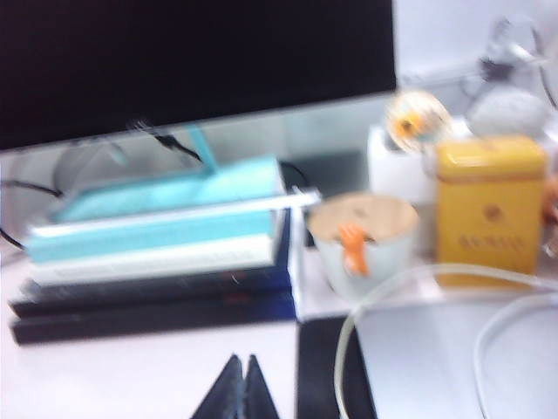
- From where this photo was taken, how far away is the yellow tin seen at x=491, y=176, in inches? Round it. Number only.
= 13
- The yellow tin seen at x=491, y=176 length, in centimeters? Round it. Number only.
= 12
